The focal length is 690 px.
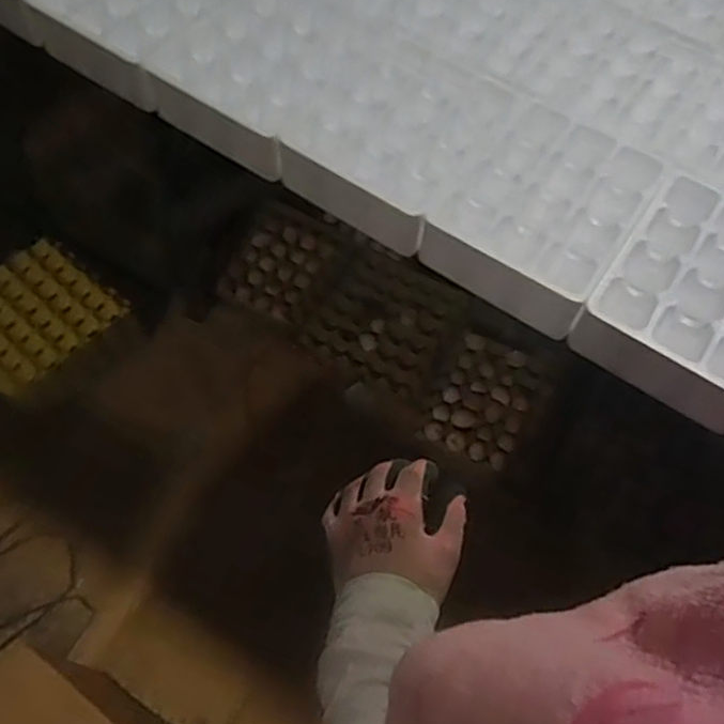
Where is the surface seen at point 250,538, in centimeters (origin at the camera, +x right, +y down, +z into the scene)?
(-18.2, 29.1, 114.0)

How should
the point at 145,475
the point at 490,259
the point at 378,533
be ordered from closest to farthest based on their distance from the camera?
1. the point at 378,533
2. the point at 490,259
3. the point at 145,475

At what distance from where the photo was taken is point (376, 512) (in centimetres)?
43.2

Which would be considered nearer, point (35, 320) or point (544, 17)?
point (544, 17)

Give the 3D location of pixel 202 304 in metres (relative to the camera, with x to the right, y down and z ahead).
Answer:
(-0.349, -0.126, 1.535)

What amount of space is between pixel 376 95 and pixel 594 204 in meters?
0.29

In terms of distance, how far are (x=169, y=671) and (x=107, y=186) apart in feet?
3.29

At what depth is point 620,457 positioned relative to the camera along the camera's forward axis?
4.551ft

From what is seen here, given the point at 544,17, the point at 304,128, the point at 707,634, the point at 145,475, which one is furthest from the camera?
the point at 145,475

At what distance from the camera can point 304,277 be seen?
64.82 inches

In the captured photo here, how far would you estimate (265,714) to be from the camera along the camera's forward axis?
1218 mm

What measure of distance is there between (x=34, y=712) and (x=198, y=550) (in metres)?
0.52

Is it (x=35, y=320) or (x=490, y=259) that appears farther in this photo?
(x=35, y=320)

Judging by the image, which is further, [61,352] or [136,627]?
[61,352]

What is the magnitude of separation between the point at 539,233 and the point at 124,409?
1.00 meters

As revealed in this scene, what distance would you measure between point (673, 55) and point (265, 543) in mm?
922

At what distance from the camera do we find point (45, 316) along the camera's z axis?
4.800ft

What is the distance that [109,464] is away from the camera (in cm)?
135.4

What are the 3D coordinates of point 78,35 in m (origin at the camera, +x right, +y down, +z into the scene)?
(-0.329, -0.379, 0.824)

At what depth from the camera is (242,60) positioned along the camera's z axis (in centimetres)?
83.3

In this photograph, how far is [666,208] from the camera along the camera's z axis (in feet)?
2.38

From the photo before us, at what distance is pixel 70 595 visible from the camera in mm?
1327

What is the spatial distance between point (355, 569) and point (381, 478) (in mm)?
75
